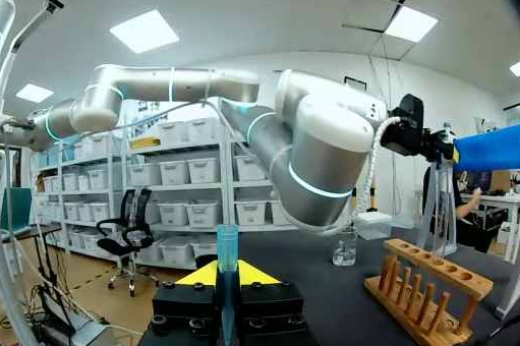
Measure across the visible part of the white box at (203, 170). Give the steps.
True size ≈ 29.0 cm
Opposite edges: (189, 170), (219, 170)
Apparent size = 219 − 189 = 30 px
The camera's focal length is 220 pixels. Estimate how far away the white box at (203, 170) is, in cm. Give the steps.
Distance = focal length × true size / apparent size = 220 × 29.0 / 30 = 212.7 cm
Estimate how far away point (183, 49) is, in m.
2.271
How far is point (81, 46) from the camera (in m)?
1.709
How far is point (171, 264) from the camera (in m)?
2.088
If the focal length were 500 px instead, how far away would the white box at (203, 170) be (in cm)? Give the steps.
Distance = focal length × true size / apparent size = 500 × 29.0 / 30 = 483.3 cm
